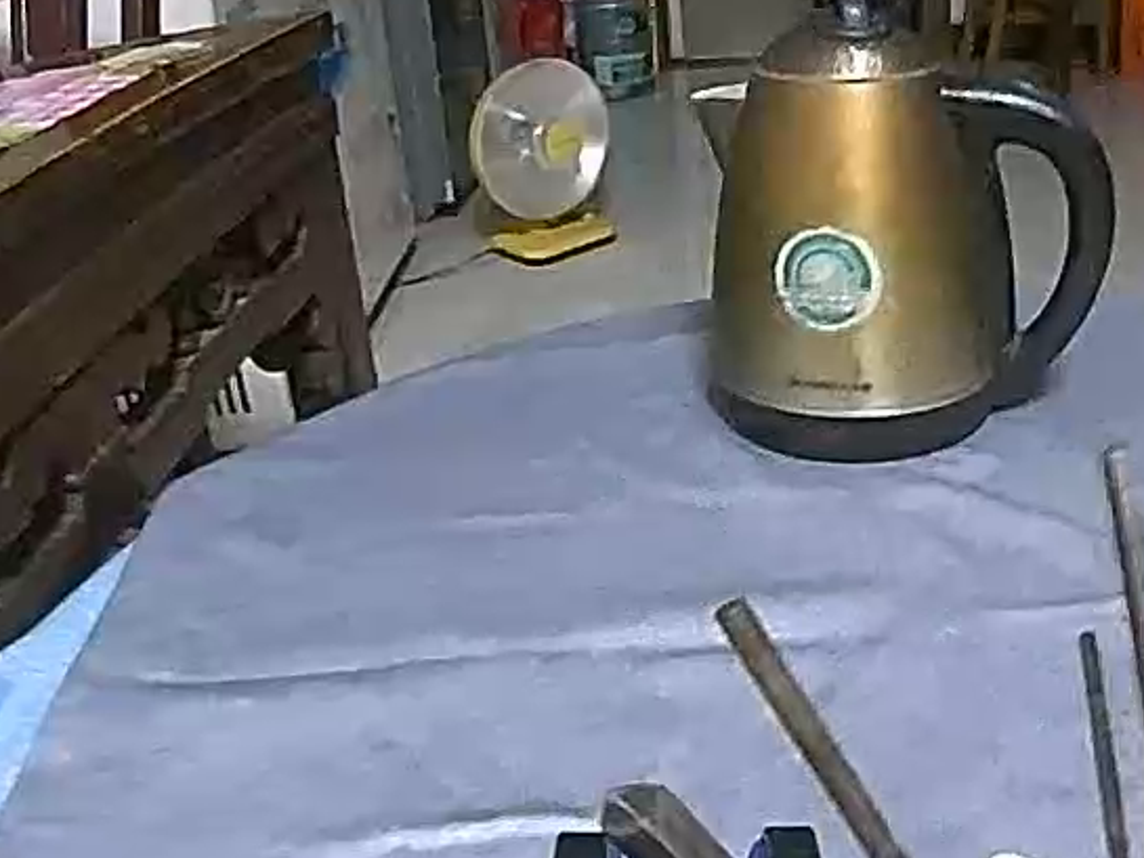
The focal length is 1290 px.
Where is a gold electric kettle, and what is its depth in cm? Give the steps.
Position in the image: (863, 334)
Opposite edges: (894, 29), (922, 452)
Apparent size = √((922 - 894)² + (452 - 29)²) = 424 px
Actual size ≈ 21.8 cm
Depth = focal length · actual size / apparent size = 1290 · 21.8 / 424 = 66.3 cm
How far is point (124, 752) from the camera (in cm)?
49.5
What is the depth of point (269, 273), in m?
0.95
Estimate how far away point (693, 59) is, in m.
4.54
